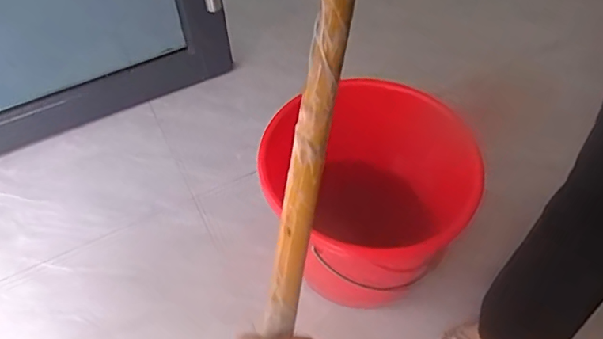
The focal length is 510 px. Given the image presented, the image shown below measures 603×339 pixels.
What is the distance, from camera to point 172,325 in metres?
1.036

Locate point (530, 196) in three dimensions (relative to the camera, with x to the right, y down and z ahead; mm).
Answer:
(406, 47, 898)

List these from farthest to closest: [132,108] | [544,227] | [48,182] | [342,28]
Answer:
[132,108] > [48,182] > [544,227] > [342,28]

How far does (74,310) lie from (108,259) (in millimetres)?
124

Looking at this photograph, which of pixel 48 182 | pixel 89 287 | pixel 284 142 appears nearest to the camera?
pixel 284 142

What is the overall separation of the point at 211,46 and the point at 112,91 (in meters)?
0.269

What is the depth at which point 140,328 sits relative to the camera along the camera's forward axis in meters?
1.038

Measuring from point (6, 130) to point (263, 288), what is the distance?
73.2 centimetres

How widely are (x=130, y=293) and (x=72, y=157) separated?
370 mm

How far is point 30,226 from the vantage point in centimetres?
113.6

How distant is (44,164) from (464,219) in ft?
3.250

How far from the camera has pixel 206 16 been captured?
123.2 centimetres

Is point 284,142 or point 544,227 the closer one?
point 544,227

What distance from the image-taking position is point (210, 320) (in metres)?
1.025

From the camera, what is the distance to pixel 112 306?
106.2 centimetres

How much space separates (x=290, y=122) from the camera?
86.3cm

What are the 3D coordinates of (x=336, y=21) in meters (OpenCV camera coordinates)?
(0.028, -0.116, 0.397)

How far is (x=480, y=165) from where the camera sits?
90.7 centimetres

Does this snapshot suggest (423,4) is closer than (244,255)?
Yes

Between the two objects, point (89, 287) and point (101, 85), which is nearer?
point (89, 287)

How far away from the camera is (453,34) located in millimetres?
912

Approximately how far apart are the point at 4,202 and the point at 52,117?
0.224 meters

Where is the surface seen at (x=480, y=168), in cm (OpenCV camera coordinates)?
(32.1, -0.2, 90.6)
